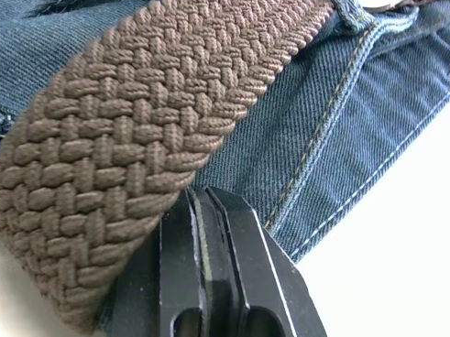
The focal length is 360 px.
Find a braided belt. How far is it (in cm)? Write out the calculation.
Pixel: (150, 124)
Endpoints: (67, 62), (203, 166)
Size in the image = sqrt((203 - 67)^2 + (166 - 62)^2) = 171 px
Real size ≈ 3.3 cm
Distance = focal length * real size / size in the image = 360 * 3.3 / 171 = 6.9 cm
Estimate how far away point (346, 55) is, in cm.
10.5
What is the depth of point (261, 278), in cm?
6.0
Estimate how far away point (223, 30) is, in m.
0.077
